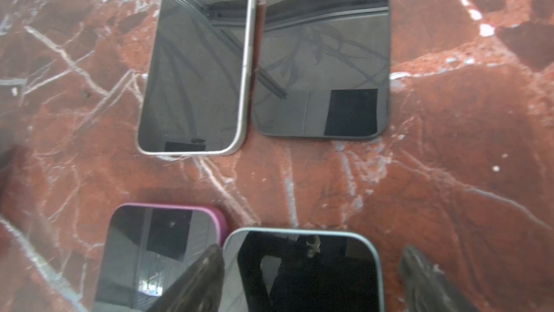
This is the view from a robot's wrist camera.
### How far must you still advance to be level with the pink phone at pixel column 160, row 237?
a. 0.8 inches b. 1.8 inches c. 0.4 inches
a

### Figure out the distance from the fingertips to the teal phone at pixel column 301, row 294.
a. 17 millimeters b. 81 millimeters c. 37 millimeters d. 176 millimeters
a

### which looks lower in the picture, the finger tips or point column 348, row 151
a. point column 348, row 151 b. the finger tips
b

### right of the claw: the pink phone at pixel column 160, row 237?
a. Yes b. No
b

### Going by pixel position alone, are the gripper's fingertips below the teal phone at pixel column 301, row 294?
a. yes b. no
b

